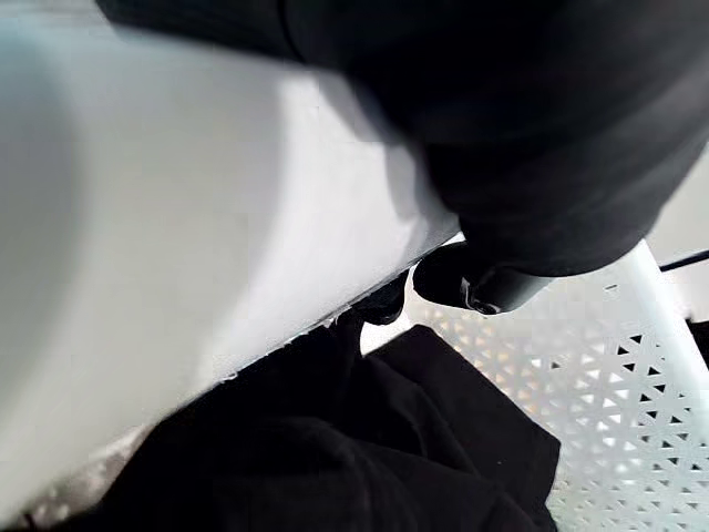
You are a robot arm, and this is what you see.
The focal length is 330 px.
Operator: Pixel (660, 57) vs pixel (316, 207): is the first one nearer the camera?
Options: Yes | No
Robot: Yes
